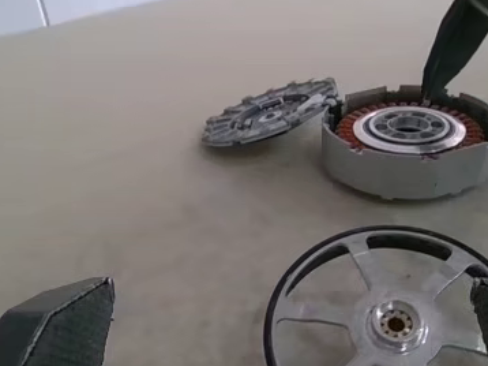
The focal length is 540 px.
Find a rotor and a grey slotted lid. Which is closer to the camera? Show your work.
Rotor: pixel (390, 343), depth ≈ 18.0 cm
Grey slotted lid: pixel (270, 115), depth ≈ 33.2 cm
Comparison: 18.0 < 33.2
Answer: rotor
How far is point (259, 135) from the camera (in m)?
0.32
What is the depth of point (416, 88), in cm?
32.5
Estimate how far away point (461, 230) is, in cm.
25.6
